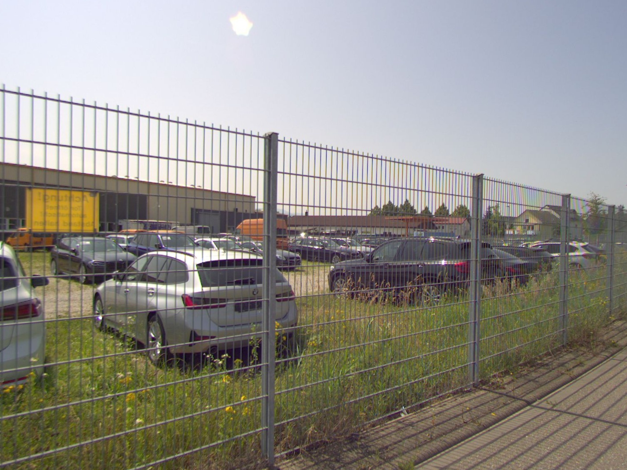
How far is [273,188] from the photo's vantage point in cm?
279

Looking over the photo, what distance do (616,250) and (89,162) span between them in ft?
29.2

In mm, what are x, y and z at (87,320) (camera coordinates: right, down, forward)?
(-4086, 1502, 8054)

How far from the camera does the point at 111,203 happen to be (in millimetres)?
2253

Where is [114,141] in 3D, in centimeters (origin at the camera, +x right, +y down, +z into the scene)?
(-98, -45, 220)

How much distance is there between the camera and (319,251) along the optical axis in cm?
305

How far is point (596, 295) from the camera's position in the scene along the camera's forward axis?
7558mm

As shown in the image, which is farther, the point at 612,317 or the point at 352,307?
the point at 352,307

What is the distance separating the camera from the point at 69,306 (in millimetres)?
10219

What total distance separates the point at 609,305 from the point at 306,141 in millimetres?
7449

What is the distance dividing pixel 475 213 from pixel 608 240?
4709 mm

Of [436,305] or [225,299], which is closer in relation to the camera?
[225,299]

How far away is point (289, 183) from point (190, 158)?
0.63 metres

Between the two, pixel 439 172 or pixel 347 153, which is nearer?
pixel 347 153

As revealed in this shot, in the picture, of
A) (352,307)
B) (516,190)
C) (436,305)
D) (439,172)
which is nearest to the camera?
(439,172)

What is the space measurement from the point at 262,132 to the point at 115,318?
6.69m

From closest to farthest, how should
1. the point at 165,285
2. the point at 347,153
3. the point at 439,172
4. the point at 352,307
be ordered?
the point at 347,153
the point at 439,172
the point at 165,285
the point at 352,307

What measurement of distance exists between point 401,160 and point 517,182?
201 centimetres

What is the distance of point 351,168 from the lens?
3.26 metres

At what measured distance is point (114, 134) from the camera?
2.21 m

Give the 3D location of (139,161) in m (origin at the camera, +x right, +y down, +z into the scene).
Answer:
(-0.88, -0.36, 2.25)

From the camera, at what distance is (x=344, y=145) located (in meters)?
3.09

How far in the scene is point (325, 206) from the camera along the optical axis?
10.1ft
